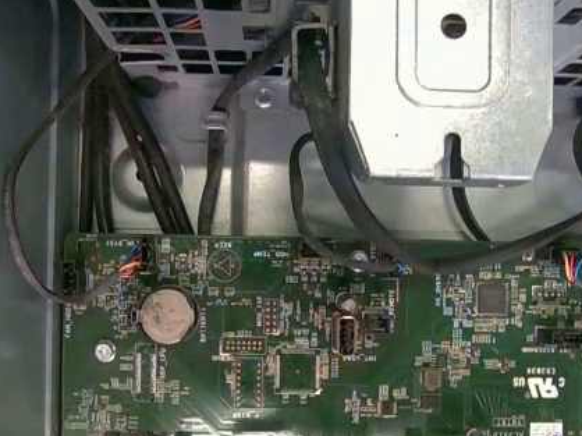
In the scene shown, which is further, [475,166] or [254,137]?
[254,137]

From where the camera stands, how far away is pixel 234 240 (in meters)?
0.21

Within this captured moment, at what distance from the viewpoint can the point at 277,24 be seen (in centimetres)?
17.5

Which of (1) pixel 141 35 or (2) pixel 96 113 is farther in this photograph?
(2) pixel 96 113

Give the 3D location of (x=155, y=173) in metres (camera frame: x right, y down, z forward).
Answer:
(-0.053, -0.017, 0.219)

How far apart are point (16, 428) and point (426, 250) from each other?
15.4 centimetres

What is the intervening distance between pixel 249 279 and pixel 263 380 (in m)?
0.04

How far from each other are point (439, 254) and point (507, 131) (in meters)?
0.08

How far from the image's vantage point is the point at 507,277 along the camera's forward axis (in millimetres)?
211

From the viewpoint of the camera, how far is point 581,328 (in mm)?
210

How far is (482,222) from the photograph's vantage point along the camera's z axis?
0.736 ft

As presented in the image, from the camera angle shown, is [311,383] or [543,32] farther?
[311,383]

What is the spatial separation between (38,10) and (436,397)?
197 millimetres

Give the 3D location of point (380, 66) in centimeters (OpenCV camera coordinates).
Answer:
(2.1, -3.5, 13.1)

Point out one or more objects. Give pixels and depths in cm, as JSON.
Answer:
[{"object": "round coin battery", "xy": [169, 314], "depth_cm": 19.8}, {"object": "grey metal drive cage", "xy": [454, 42], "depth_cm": 13.2}]

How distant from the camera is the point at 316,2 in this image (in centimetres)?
15.9

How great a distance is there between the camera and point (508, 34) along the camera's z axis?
13.3 cm

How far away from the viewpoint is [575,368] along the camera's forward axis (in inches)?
8.21
